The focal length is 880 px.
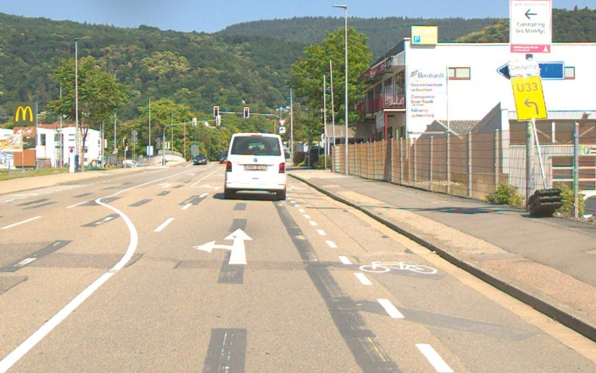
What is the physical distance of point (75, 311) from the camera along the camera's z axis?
8.65 m

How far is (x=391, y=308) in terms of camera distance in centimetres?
916

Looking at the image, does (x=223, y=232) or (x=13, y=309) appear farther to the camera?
(x=223, y=232)

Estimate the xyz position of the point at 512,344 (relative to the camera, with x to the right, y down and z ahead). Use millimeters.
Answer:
(1808, 1266, 7553)

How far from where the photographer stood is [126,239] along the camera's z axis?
15775 millimetres

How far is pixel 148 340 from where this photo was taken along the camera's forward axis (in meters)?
7.45

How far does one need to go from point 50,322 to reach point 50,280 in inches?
115

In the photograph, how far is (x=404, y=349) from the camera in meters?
7.36

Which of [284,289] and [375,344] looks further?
[284,289]

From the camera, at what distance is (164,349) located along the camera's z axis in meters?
7.07

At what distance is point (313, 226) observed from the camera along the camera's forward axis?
753 inches

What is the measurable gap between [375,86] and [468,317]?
7042 cm

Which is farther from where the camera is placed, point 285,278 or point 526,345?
point 285,278

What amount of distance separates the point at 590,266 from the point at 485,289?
1.56m

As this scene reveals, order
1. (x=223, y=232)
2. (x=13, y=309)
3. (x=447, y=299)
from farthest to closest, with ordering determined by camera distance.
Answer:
(x=223, y=232) → (x=447, y=299) → (x=13, y=309)

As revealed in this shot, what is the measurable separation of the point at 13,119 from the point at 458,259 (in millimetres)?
52366

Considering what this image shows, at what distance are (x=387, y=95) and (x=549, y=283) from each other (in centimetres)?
6333

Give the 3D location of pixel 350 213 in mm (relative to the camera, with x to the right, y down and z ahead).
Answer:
(1386, 667, 23566)

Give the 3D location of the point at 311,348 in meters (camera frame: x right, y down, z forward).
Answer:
(0.11, 1.24, 7.21)

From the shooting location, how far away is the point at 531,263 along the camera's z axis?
12.0 metres

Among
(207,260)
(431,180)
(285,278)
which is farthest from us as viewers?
(431,180)

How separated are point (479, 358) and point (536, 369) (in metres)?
0.48

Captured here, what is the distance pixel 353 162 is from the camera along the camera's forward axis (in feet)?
162
